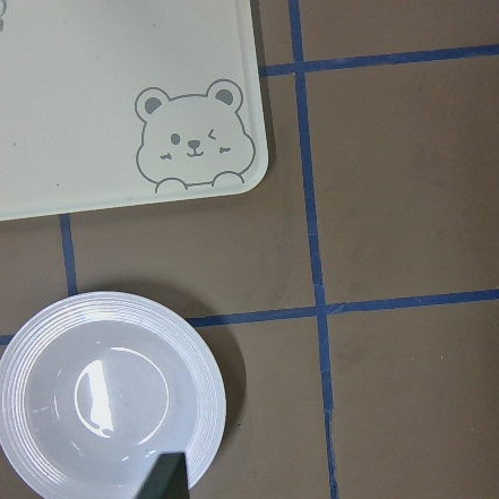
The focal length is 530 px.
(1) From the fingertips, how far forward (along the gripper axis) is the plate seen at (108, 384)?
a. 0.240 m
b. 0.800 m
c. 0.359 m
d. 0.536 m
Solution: c.
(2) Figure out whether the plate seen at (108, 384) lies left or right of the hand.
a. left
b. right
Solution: a.
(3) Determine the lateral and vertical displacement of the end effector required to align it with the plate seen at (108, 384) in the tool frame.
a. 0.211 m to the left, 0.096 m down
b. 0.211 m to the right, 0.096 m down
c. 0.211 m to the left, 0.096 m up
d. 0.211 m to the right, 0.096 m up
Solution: a.
